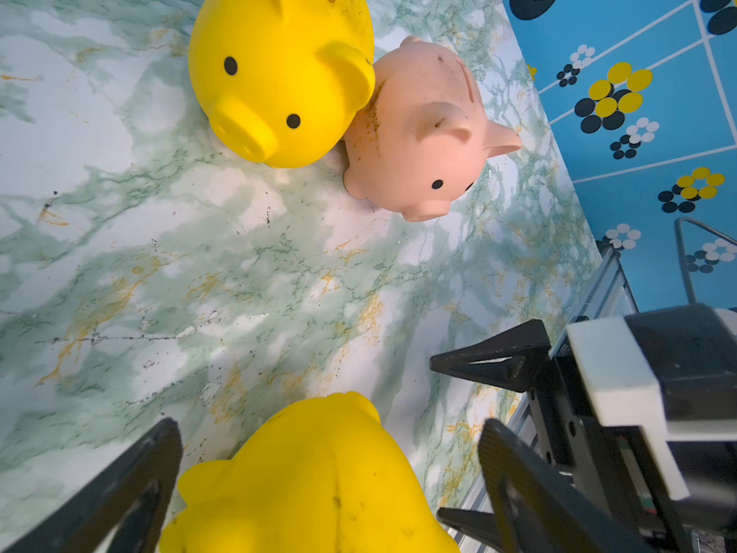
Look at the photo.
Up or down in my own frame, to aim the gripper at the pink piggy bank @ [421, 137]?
up
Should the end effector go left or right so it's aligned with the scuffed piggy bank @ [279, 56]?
left
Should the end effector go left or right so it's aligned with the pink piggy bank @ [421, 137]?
right
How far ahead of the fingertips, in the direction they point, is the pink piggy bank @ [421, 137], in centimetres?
14.3 cm
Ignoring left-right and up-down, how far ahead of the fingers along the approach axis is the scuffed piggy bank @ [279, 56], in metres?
0.107 m
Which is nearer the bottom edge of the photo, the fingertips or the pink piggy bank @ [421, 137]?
the fingertips
